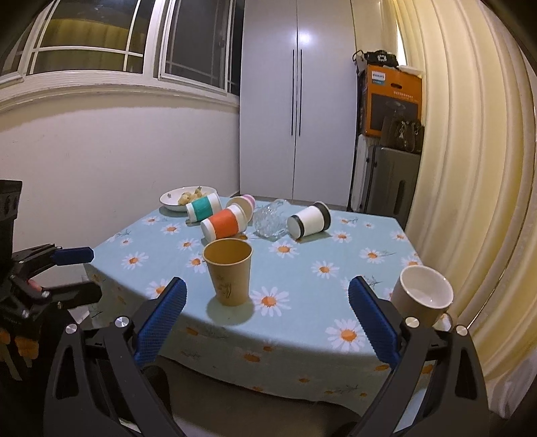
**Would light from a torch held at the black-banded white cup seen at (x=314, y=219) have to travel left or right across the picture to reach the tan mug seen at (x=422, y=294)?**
right

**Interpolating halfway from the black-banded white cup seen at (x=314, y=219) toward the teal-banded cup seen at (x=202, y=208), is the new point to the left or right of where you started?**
left

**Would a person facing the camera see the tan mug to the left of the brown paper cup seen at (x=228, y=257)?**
yes

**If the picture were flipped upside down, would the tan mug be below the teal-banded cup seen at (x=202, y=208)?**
no

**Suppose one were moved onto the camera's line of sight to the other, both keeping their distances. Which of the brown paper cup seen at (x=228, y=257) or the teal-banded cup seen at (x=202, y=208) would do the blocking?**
the brown paper cup

